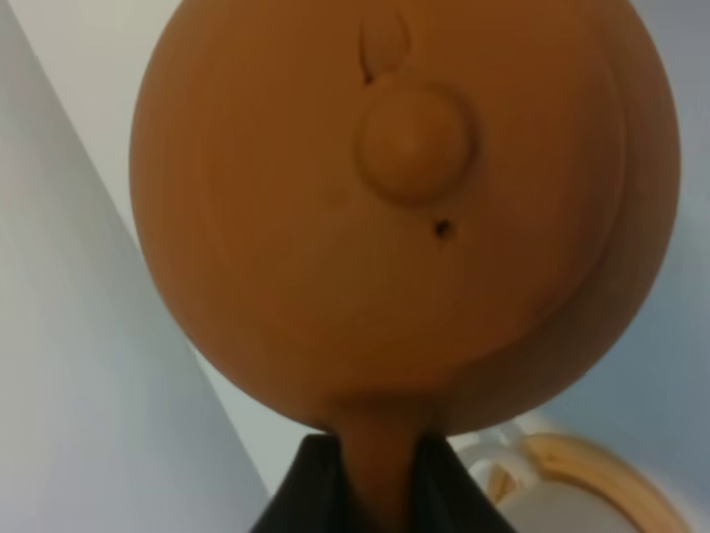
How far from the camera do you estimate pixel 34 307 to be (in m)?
0.428

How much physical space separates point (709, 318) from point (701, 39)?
6.6 centimetres

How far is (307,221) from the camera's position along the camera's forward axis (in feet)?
0.320

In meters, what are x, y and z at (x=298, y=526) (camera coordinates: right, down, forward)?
(-0.006, 0.028, 0.082)

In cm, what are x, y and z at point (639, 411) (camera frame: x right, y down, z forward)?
(7.9, 4.0, 21.3)

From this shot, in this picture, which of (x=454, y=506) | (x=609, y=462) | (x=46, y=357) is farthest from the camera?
(x=46, y=357)

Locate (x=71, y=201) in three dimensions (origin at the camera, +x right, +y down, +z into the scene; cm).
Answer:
(-16.6, -3.8, 44.6)

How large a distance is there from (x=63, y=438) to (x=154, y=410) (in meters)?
0.056

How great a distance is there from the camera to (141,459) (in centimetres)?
46.2

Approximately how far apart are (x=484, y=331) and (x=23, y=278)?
383 millimetres

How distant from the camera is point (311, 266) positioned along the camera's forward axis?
3.85 inches

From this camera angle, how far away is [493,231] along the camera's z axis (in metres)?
0.098

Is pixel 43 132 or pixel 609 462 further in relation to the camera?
pixel 43 132

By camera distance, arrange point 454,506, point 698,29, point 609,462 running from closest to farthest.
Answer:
point 454,506 < point 698,29 < point 609,462

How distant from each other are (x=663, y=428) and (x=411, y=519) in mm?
132

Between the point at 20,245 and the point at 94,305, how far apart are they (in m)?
0.055

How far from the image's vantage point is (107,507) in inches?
17.66

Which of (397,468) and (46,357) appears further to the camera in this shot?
(46,357)

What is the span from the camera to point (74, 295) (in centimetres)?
44.5

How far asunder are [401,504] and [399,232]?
3.6 centimetres

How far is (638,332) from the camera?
0.205 m

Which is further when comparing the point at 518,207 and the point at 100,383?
the point at 100,383

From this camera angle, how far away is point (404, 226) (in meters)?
0.097
